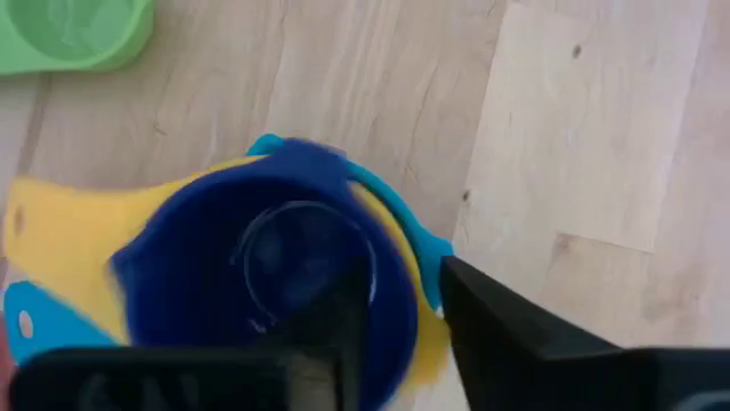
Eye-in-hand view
<question>Do you think the point at x=479, y=320 or the point at x=649, y=166 is closer to the camera?</question>
<answer>The point at x=479, y=320</answer>
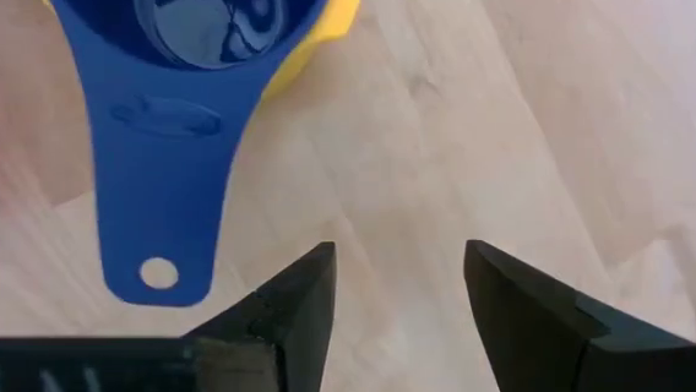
<question>Do you think the point at x=313, y=284 or the point at x=306, y=134 is closer to the camera?</question>
<answer>The point at x=313, y=284</answer>
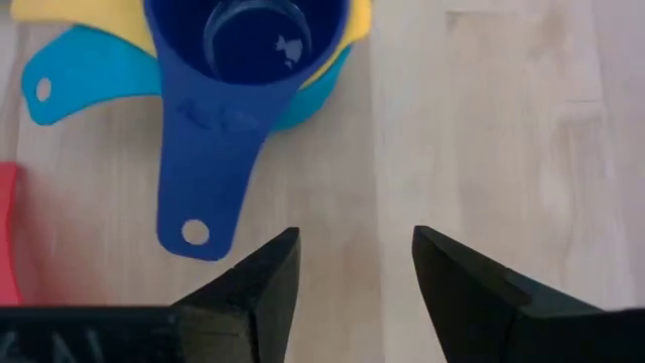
<question>Do you think the point at x=197, y=125 or the point at x=320, y=179 is closer to the camera?</question>
<answer>The point at x=197, y=125</answer>
